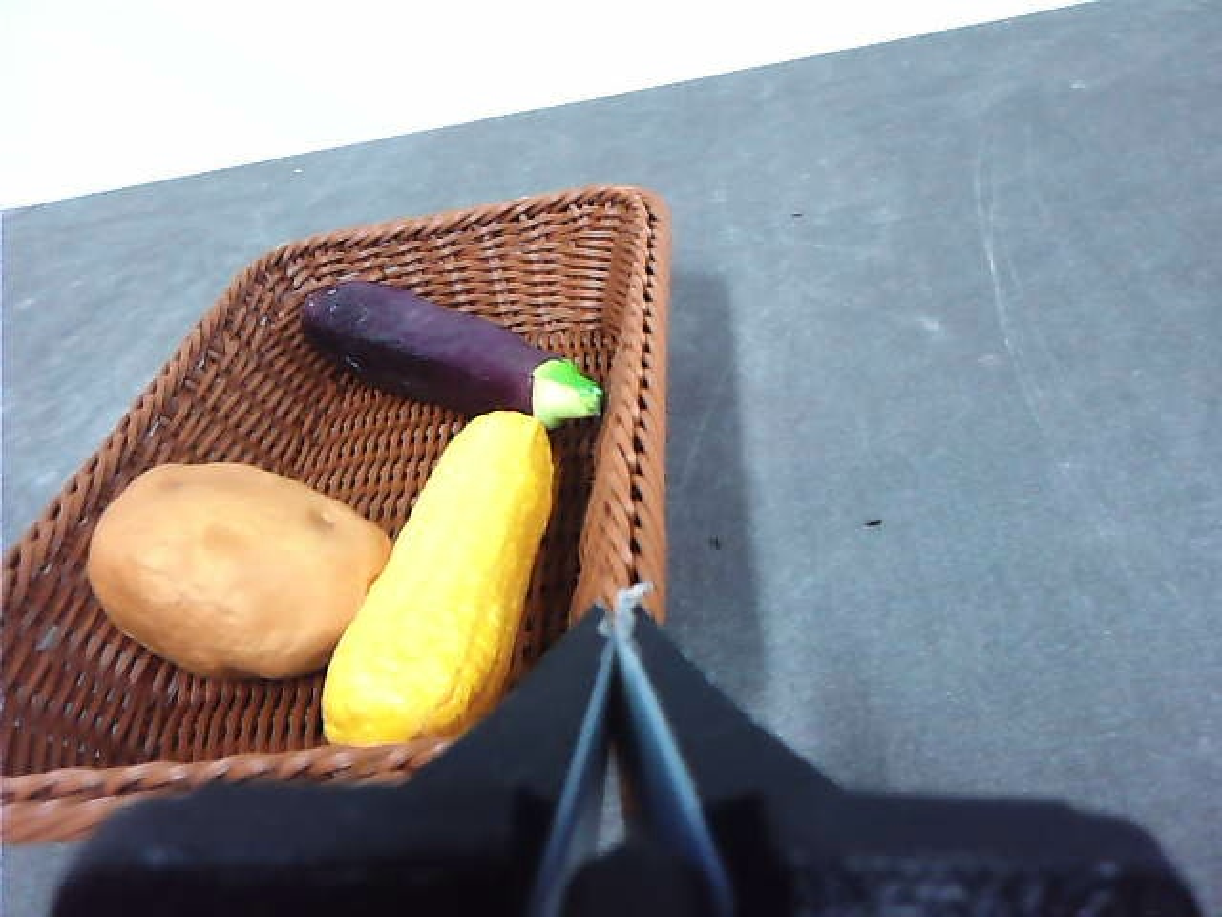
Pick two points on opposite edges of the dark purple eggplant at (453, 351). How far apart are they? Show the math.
True span ≈ 3.7 cm
Edge pixels: (435, 402), (467, 314)
Apparent span = sqrt((467 - 435)^2 + (402 - 314)^2) = 94 px
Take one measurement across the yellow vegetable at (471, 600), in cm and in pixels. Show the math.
True span ≈ 4.1 cm
Edge pixels: (390, 556), (519, 627)
Apparent span = sqrt((519 - 390)^2 + (627 - 556)^2) = 147 px
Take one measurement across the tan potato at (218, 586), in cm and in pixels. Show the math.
True span ≈ 5.7 cm
Edge pixels: (180, 663), (275, 474)
Apparent span = sqrt((275 - 180)^2 + (663 - 474)^2) = 212 px
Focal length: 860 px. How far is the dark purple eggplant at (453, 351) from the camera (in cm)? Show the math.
Distance from the camera = focal length * true span / apparent span = 860 * 3.7 / 94 = 33.9 cm
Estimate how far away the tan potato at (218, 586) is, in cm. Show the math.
Distance from the camera = focal length * true span / apparent span = 860 * 5.7 / 212 = 23.1 cm
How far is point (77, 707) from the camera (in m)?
0.242
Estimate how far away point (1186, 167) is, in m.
0.421
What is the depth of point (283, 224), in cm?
60.8
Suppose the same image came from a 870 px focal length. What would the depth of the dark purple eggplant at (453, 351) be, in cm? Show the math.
Distance from the camera = focal length * true span / apparent span = 870 * 3.7 / 94 = 34.2 cm
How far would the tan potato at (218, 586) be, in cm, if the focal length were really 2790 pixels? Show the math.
Distance from the camera = focal length * true span / apparent span = 2790 * 5.7 / 212 = 75.0 cm
